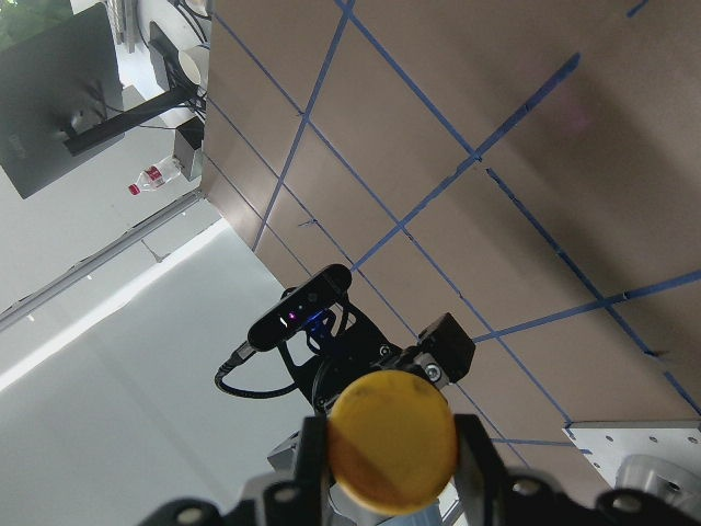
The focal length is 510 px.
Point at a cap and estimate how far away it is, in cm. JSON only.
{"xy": [392, 438], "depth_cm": 14.5}
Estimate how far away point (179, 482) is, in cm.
246.8
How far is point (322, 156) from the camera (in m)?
0.886
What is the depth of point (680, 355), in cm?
59.0
